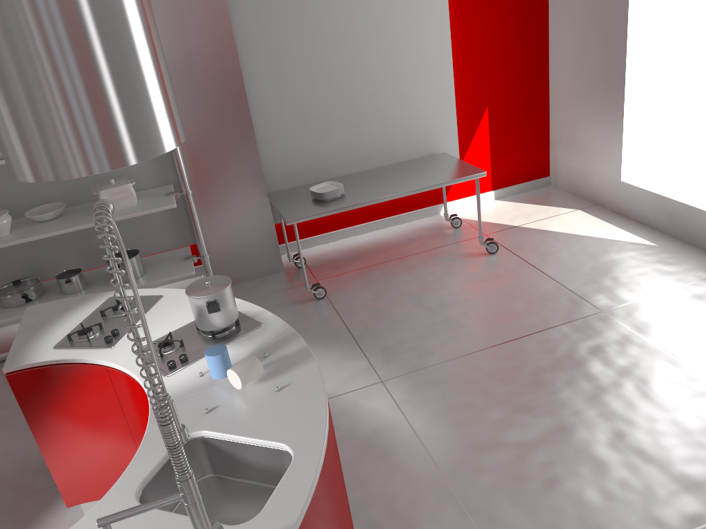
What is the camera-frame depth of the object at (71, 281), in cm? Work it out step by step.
Opposite edges: (58, 286), (84, 276)
True span parallel to the image plane ≈ 19.7 cm
Span in the image = √((84 − 58)² + (286 − 276)²) = 28 px
Focal length ≈ 610 px
Distance = focal length × true span / span in the image = 610 × 19.7 / 28 = 429.2 cm
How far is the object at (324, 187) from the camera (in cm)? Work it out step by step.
Opposite edges: (309, 190), (343, 184)
True span parallel to the image plane ≈ 25.1 cm
Span in the image = √((343 − 309)² + (190 − 184)²) = 35 px
Distance = focal length × true span / span in the image = 610 × 25.1 / 35 = 437.5 cm
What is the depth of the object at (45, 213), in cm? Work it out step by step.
Opposite edges: (25, 216), (65, 205)
True span parallel to the image plane ≈ 29.1 cm
Span in the image = √((65 − 25)² + (216 − 205)²) = 41 px
Distance = focal length × true span / span in the image = 610 × 29.1 / 41 = 433.0 cm
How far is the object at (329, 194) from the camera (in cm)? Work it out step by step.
Opposite edges: (310, 195), (343, 193)
True span parallel to the image plane ≈ 24.9 cm
Span in the image = √((343 − 310)² + (195 − 193)²) = 33 px
Distance = focal length × true span / span in the image = 610 × 24.9 / 33 = 460.3 cm
